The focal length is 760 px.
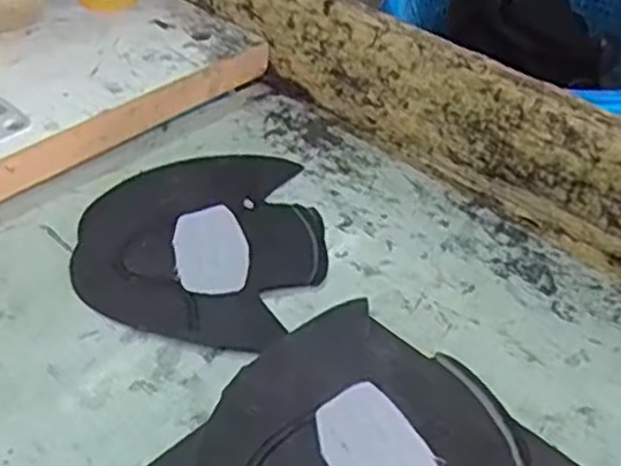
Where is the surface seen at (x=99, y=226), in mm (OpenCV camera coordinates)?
(-166, -5, 599)

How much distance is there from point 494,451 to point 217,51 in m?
0.485

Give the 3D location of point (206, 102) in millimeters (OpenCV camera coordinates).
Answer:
(-102, -128, 747)

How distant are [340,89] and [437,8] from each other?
0.726 m

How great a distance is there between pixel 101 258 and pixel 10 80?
0.745ft

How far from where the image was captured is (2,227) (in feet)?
1.977

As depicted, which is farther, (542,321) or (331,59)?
(331,59)

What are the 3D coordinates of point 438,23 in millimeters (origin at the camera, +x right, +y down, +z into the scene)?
(231, -379, 1387)

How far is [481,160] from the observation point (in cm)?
65.9

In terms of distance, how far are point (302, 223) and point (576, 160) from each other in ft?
0.713

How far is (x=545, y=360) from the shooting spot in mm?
525

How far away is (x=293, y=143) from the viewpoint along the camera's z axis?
28.03 inches

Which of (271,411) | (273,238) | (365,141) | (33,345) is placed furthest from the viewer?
(365,141)

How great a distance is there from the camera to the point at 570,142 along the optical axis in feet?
1.909

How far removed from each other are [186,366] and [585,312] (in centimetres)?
29.2

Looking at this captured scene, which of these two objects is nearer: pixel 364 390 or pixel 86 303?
pixel 364 390

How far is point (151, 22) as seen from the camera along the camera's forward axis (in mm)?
785

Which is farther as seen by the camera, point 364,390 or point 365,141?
point 365,141

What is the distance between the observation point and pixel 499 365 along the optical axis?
20.40 inches

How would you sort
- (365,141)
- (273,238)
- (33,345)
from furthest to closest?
(365,141), (273,238), (33,345)

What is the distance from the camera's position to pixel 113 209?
2.025ft

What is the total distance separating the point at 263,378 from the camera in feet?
1.489

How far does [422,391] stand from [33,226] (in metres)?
0.340
